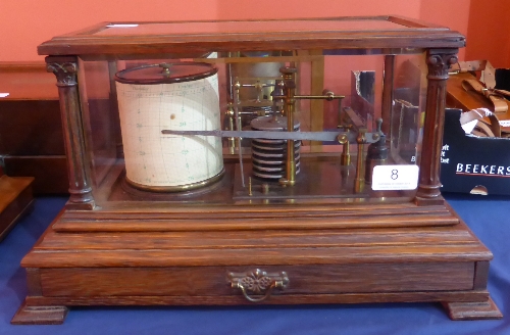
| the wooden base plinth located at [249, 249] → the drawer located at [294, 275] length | 4 cm |
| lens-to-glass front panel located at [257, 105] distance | 72 cm |
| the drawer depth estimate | 62 cm |
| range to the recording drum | 66 cm |
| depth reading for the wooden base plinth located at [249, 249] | 62 cm |
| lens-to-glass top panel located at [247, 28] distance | 67 cm |
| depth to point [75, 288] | 63 cm |
